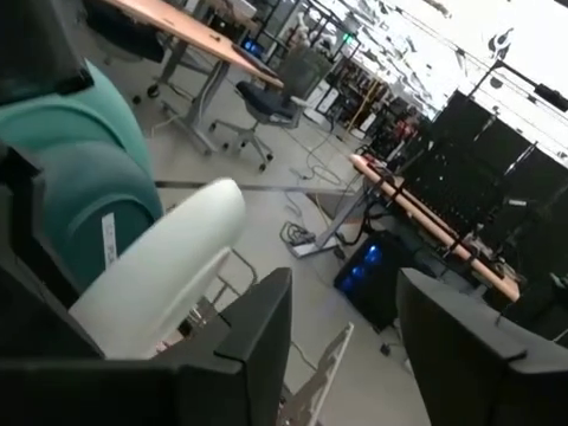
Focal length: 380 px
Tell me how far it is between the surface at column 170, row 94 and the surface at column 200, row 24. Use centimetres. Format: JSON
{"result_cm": 80.9}
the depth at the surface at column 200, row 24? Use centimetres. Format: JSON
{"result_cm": 304.9}
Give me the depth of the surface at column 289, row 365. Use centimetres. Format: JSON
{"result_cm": 176.3}
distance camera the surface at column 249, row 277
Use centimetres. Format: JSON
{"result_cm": 213.7}
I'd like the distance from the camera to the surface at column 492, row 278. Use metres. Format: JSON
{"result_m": 1.992}
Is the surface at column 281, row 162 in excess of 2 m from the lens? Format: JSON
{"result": true}
